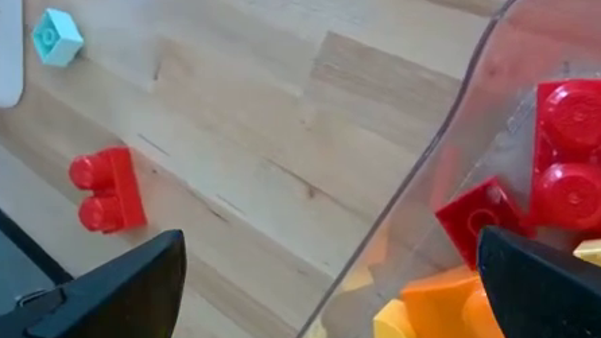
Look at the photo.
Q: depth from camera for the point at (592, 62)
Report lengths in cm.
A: Estimated at 19.9cm.
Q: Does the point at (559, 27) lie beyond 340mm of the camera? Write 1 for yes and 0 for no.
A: 0
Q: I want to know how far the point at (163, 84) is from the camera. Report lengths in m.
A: About 0.329m from the camera.
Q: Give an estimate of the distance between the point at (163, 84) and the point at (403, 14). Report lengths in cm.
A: I get 18.2cm.
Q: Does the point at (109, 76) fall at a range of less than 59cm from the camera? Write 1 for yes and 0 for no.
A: 1
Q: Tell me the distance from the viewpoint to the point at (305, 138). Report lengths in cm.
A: The camera is 27.2cm from the point at (305, 138).
